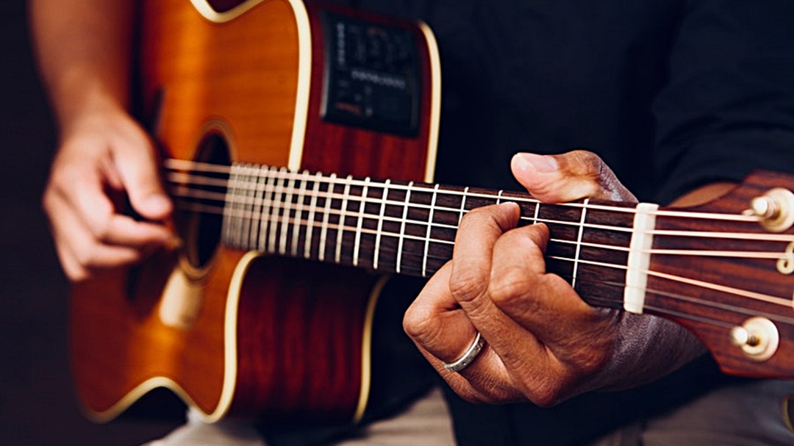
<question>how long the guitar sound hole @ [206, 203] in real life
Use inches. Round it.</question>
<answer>My estimate is 4 in.</answer>
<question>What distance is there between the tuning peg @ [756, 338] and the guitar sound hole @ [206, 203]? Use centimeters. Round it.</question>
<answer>I'd say 50 cm.</answer>
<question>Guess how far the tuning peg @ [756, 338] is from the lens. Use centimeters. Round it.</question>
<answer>I'd estimate 62 cm.</answer>
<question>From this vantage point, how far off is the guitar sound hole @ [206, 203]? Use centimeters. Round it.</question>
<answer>102 cm.</answer>
